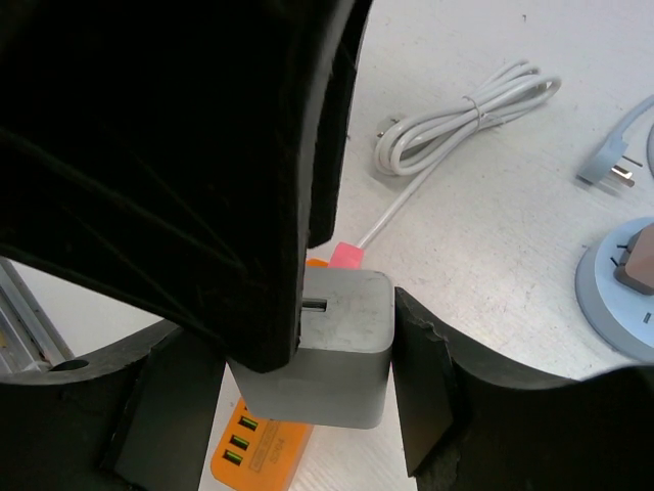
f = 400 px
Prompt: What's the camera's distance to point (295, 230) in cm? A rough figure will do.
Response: 7

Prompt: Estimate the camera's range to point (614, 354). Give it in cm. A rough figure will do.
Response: 28

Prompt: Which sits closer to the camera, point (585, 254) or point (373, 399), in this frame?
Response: point (373, 399)

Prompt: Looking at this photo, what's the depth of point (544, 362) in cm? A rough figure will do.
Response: 28

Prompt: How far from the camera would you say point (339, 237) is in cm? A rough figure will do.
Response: 34

